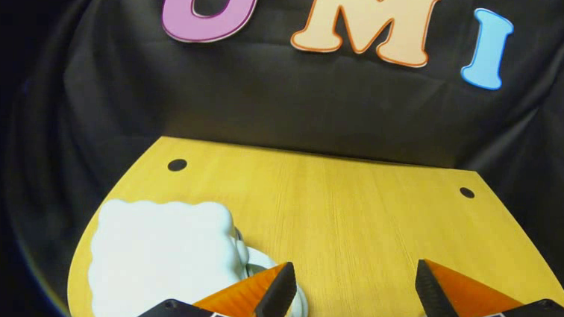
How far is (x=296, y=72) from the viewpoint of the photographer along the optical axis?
617 mm

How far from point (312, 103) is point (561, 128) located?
0.89 m

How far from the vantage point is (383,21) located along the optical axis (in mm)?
485

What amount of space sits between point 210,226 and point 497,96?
859 millimetres

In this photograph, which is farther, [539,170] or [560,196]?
[539,170]

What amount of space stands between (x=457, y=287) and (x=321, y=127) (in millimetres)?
659

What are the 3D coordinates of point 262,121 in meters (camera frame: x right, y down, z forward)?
(-0.065, -0.128, 0.729)

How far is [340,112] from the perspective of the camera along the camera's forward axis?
2.192ft

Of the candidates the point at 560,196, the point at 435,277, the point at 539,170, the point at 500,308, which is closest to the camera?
the point at 500,308

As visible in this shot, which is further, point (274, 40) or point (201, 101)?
point (201, 101)

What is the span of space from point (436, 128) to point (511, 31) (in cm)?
48.1

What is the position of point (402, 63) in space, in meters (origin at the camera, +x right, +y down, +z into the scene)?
(0.306, -0.304, 0.541)

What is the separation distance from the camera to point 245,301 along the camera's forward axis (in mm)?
97

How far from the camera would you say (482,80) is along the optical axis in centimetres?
49.9

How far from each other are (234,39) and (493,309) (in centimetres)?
73.2

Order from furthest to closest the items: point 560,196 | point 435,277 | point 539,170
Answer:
1. point 539,170
2. point 560,196
3. point 435,277

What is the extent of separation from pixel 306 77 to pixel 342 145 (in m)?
0.27

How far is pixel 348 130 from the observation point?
0.70 meters

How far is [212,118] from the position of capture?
750 millimetres

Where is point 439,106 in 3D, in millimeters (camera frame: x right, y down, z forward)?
(459, -188, 584)

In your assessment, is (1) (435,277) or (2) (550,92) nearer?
(1) (435,277)

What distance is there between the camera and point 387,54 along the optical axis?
53.7 cm

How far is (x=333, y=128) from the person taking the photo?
706mm
